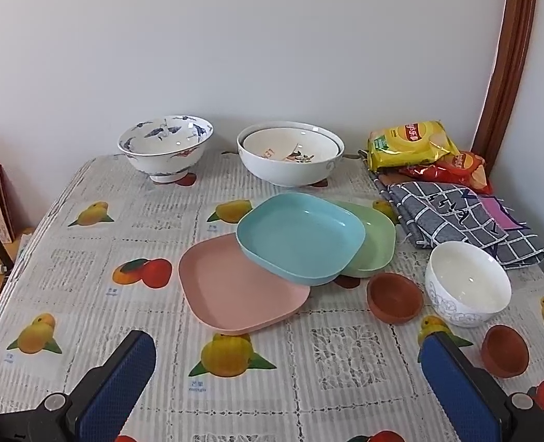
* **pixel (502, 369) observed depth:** 0.26 metres
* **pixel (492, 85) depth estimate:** 0.61 metres
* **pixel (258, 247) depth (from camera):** 0.39 metres
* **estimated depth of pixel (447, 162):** 0.58 metres
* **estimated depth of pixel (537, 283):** 0.40 metres
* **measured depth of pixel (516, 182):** 0.61 metres
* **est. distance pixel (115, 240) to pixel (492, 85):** 0.89 metres
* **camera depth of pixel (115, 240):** 0.44 metres
